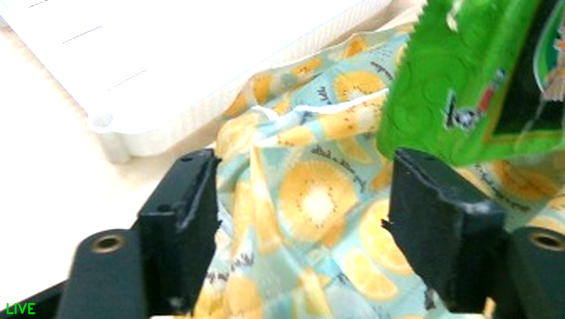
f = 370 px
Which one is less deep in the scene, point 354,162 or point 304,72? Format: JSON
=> {"answer": "point 354,162"}
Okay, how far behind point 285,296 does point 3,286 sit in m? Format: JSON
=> {"answer_m": 0.057}
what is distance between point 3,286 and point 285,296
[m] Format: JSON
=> {"answer_m": 0.154}
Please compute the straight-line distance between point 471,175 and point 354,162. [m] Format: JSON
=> {"answer_m": 0.110}
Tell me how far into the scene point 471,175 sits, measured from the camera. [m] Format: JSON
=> {"answer_m": 0.268}
